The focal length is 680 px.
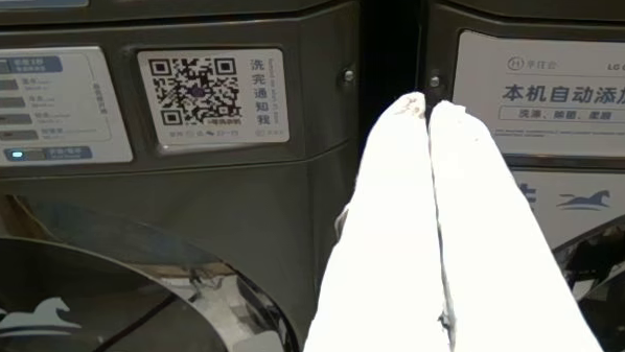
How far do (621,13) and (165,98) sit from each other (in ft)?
1.04

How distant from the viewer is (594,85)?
18.75 inches

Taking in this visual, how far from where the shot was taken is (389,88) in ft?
1.85

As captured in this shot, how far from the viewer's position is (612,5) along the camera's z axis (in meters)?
0.43

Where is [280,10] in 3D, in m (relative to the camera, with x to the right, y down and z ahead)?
(-0.020, -0.108, 0.453)

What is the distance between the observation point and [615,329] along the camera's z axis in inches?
27.92

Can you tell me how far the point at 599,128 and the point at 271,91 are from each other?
247mm

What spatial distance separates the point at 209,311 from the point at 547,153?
0.36 m

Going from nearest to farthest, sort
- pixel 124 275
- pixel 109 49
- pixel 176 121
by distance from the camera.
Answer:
pixel 109 49, pixel 176 121, pixel 124 275

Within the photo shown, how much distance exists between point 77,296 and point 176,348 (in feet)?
0.39

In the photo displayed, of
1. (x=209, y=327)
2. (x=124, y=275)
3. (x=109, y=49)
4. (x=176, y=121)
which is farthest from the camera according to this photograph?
(x=209, y=327)

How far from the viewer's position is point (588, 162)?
52.7 cm

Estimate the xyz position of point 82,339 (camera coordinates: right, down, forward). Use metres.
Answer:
(-0.236, 0.169, 0.730)

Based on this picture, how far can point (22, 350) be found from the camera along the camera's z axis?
2.433 ft

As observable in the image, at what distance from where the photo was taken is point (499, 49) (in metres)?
0.46

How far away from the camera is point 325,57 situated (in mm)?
492

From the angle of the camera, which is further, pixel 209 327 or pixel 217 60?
pixel 209 327

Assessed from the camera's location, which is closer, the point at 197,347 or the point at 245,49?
the point at 245,49

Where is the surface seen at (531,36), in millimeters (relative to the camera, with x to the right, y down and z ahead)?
(148, -95, 455)

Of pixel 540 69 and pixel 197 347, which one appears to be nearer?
pixel 540 69

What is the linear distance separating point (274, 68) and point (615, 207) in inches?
12.10

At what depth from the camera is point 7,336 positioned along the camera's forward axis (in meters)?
0.73

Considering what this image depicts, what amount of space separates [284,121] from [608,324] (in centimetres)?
42.9
